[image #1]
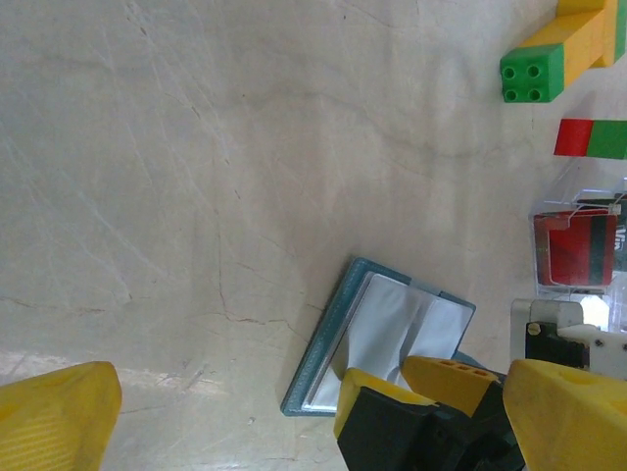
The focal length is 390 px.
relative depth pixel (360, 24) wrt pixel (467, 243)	-11.1 centimeters
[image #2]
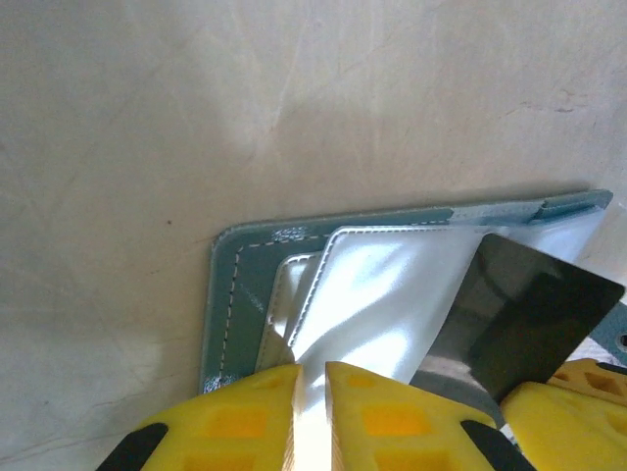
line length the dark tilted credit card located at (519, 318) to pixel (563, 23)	8.1 centimeters
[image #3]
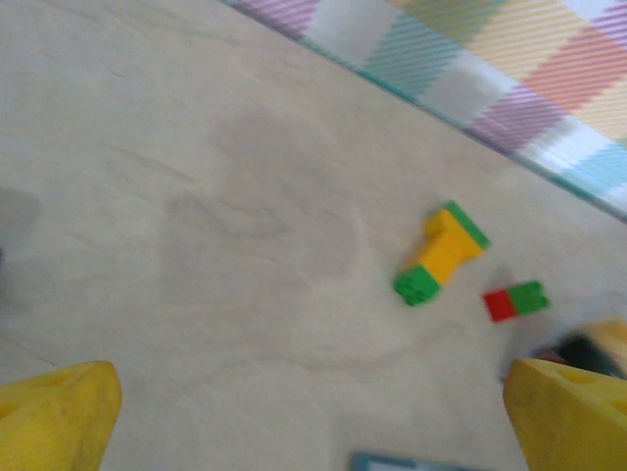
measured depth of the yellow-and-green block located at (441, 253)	37.9 centimeters
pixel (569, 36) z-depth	41.1 centimeters
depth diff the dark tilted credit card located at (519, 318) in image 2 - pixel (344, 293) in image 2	3.0 centimeters
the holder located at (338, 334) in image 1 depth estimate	22.9 centimeters
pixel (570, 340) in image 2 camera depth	11.6 centimeters
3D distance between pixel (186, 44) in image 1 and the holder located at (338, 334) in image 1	16.8 centimeters
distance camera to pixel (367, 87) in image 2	6.4 centimeters
